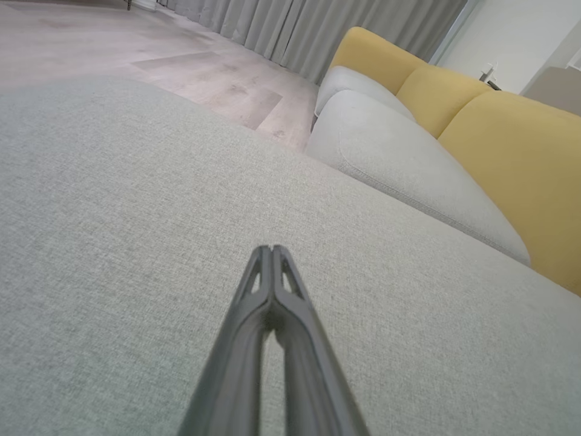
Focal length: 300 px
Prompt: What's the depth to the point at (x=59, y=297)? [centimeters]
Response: About 13.6 centimeters

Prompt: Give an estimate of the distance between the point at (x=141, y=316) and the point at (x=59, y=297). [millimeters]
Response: About 41 millimeters

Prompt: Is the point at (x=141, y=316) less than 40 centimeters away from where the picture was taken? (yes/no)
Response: Yes

